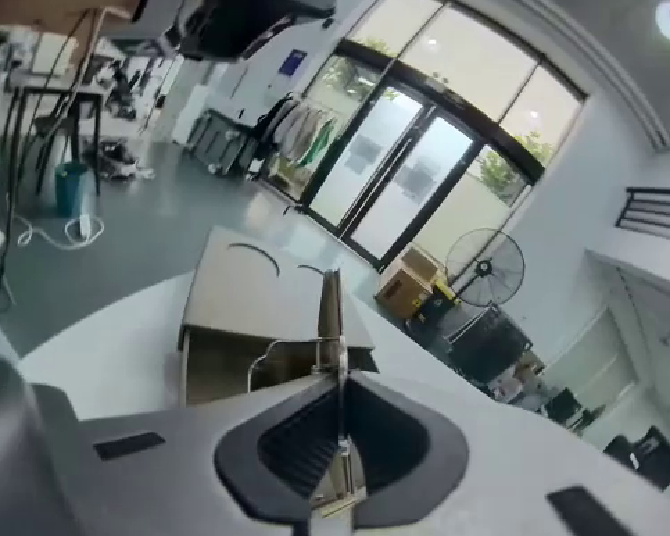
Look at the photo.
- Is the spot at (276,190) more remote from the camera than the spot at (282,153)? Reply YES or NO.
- YES
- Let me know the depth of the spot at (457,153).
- It's 2.43 m away.
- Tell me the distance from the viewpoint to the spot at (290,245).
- Approximately 2.26 m.
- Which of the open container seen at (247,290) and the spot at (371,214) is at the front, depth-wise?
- That's the open container seen at (247,290).
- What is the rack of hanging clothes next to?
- The rack of clothes is next to the glass doors.
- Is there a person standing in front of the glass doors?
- No, nobody is standing in front of the glass doors.
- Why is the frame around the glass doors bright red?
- It isn't red; it's black.
